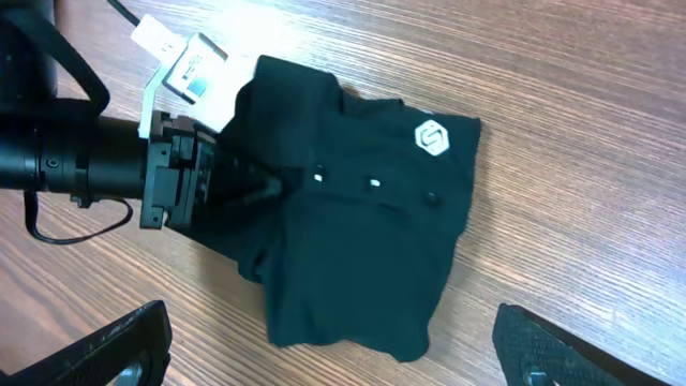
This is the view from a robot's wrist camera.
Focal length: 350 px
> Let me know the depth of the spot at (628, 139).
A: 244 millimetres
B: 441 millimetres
A
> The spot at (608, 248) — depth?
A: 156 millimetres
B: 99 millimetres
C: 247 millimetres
C
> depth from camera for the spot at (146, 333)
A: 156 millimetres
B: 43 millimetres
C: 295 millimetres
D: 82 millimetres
D
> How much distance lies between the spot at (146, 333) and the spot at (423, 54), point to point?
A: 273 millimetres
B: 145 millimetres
A
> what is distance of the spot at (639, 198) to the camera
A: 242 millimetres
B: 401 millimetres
A
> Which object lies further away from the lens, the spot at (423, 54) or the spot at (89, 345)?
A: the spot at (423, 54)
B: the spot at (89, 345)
A
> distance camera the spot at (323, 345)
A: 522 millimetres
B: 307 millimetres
B
